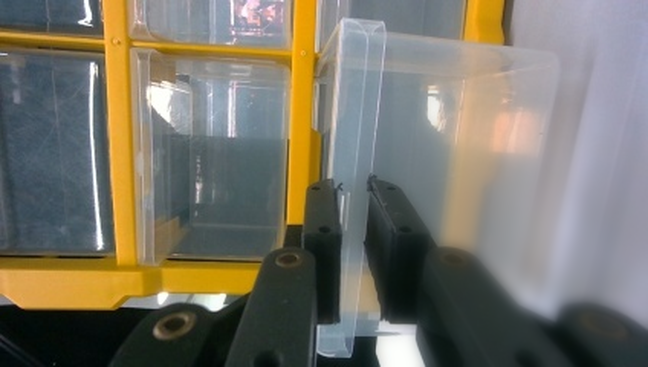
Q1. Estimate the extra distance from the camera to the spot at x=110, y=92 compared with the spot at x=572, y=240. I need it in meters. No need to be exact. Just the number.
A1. 0.03

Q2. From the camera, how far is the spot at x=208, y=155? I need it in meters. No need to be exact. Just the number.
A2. 0.19

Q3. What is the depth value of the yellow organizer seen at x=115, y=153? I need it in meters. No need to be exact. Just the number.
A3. 0.17

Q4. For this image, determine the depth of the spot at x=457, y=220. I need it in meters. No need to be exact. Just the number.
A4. 0.19

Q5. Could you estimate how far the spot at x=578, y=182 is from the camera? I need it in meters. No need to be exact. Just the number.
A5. 0.14

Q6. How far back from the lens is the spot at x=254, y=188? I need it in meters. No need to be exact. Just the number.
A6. 0.19

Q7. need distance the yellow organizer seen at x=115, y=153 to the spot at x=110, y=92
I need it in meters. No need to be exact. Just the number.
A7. 0.03

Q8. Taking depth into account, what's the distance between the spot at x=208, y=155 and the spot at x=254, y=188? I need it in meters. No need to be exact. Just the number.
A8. 0.03

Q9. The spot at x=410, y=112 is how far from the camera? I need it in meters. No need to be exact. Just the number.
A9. 0.19

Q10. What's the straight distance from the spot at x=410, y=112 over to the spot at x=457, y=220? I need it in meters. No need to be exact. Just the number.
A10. 0.07

